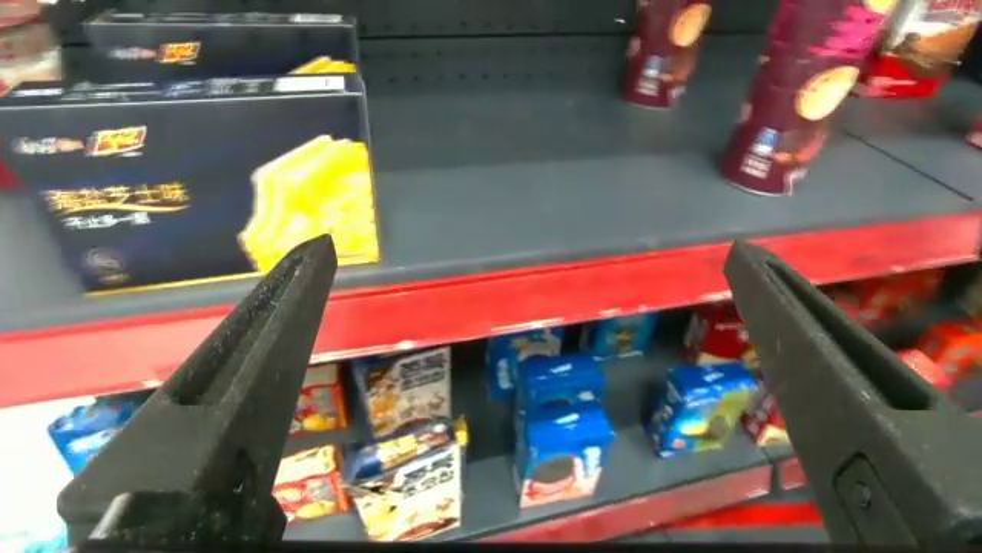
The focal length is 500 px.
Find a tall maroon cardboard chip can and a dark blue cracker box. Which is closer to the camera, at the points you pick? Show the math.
Tall maroon cardboard chip can: at (649, 76), depth ~ 51.2 cm
Dark blue cracker box: at (527, 344), depth ~ 67.6 cm
Comparison: 51.2 < 67.6
Closer: tall maroon cardboard chip can
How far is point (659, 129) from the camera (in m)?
0.489
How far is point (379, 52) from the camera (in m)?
0.490
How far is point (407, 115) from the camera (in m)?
0.481
